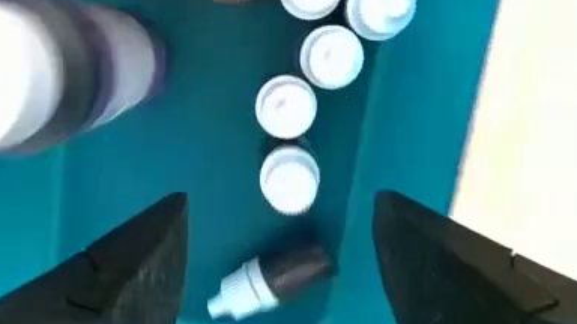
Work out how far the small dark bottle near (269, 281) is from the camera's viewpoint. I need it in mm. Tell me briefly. In this image, the depth of the small dark bottle near (269, 281) is roughly 173mm.
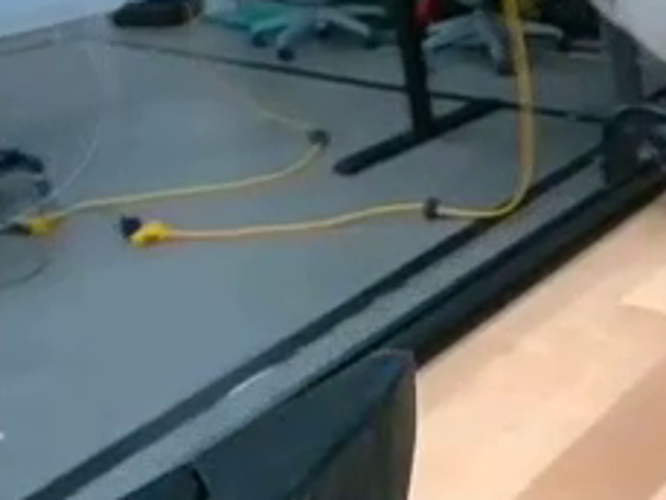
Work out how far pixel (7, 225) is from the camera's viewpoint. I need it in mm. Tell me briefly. In this image, the depth of pixel (7, 225) is roughly 2887mm.
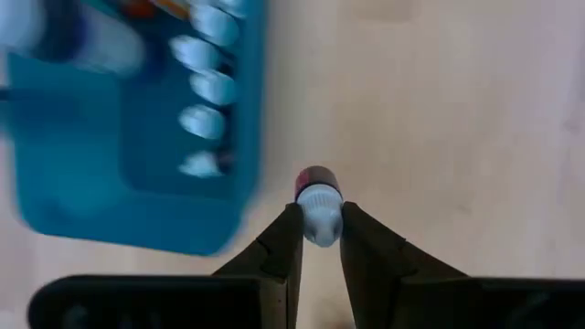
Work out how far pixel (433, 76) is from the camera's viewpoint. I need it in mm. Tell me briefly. In this image, the depth of pixel (433, 76) is roughly 188mm.
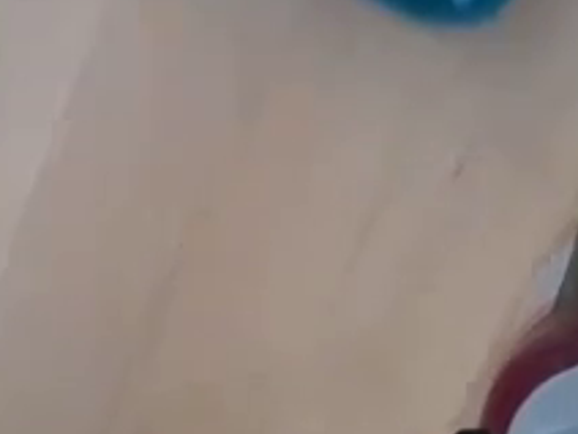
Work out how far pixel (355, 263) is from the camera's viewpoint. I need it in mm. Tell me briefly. In this image, the depth of pixel (355, 263) is roughly 266mm.
